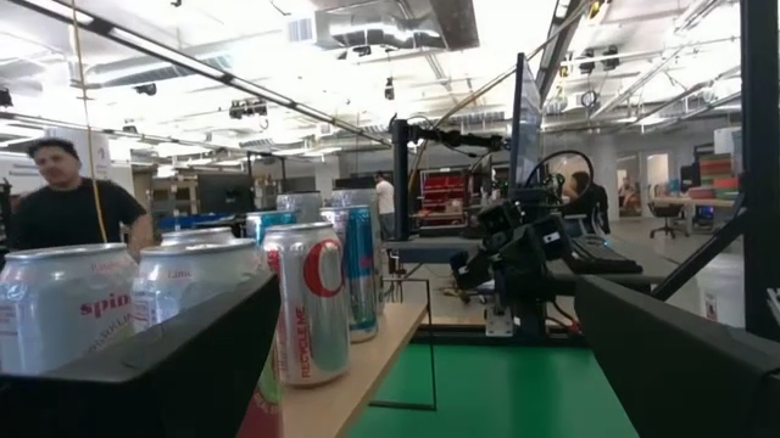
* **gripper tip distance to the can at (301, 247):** 20.2 cm
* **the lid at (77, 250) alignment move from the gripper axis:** Left: 18.1 cm and down: 3.0 cm
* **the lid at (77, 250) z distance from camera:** 21.1 cm
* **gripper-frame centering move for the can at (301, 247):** Left: 7.9 cm and down: 6.3 cm
